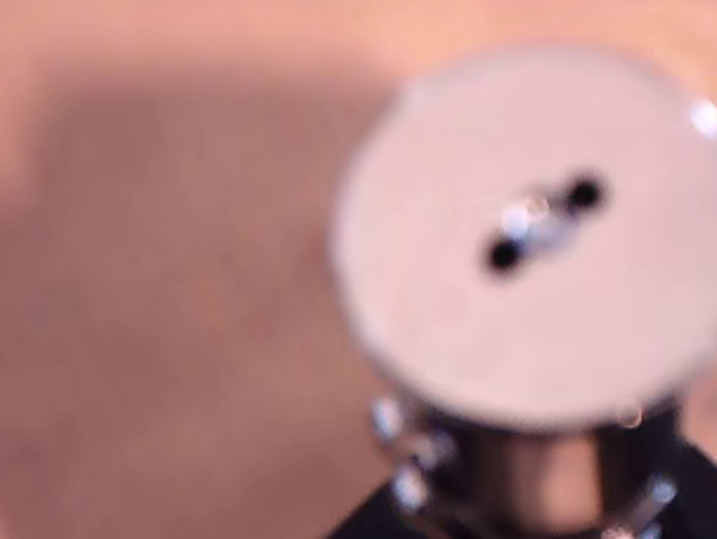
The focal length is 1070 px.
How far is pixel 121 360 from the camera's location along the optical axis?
0.881 ft

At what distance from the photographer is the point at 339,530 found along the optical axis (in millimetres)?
101

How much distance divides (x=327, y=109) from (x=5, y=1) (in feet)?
0.287

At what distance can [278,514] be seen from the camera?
25.8 centimetres

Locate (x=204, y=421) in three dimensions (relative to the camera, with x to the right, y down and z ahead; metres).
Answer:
(-0.035, 0.036, 0.264)

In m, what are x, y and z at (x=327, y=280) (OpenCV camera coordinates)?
(-0.007, 0.003, 0.270)

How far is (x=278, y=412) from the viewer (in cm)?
26.3

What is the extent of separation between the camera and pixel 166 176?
0.914 feet

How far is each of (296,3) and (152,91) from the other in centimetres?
4.4

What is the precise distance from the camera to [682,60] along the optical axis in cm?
27.6

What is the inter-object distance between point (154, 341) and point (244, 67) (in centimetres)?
7.4

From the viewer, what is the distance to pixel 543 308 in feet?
0.197

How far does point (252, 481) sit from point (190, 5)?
124mm

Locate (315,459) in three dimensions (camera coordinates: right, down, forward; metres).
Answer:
(-0.010, 0.045, 0.260)

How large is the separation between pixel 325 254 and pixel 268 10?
0.069 metres

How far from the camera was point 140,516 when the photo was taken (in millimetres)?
260

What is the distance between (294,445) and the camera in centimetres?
26.1
